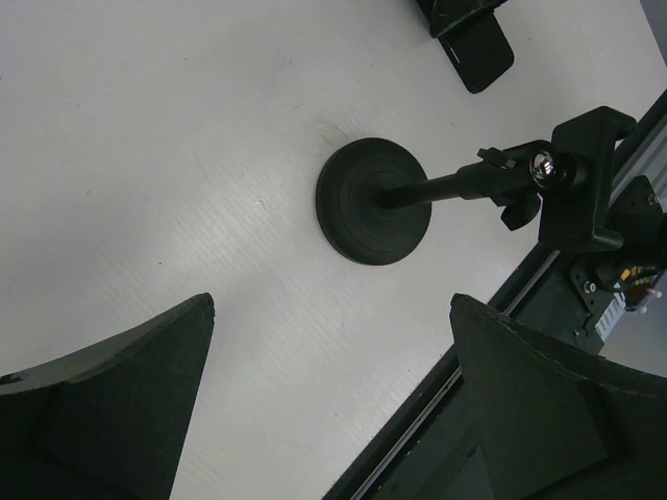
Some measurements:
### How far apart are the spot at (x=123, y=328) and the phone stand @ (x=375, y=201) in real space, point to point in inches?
8.6 inches

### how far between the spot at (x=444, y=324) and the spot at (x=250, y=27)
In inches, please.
12.4 inches

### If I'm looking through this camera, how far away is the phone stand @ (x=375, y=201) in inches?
13.8 inches

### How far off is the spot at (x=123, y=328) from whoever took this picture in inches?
11.2 inches

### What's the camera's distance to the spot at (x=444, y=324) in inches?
15.9 inches

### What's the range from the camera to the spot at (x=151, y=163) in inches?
11.5 inches

